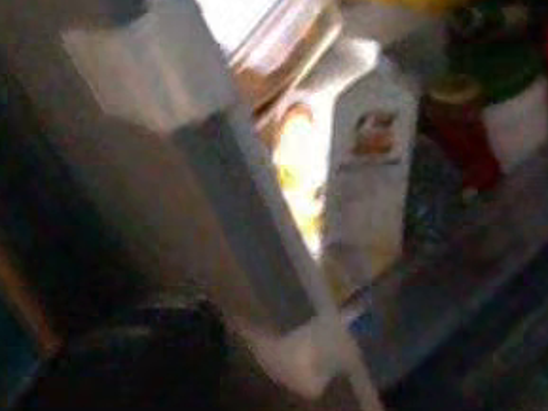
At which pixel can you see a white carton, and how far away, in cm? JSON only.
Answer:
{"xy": [361, 163], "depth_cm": 47.4}

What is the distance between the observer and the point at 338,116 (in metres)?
0.45

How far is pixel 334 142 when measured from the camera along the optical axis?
45.5 centimetres

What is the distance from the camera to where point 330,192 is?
18.45 inches

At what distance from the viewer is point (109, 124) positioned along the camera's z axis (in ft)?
0.94

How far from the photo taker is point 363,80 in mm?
449

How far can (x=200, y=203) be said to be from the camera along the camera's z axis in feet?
0.84

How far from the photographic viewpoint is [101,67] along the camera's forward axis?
10.03 inches
